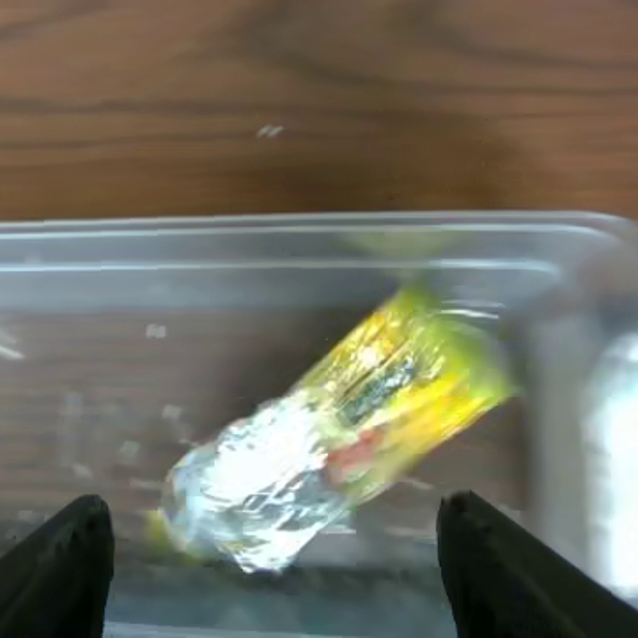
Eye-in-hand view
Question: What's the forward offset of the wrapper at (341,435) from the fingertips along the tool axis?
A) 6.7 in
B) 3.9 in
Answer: B

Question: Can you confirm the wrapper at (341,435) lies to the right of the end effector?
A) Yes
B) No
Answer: A

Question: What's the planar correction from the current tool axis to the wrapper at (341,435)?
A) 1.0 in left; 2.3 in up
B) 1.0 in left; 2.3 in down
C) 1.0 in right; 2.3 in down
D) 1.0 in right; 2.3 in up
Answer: C

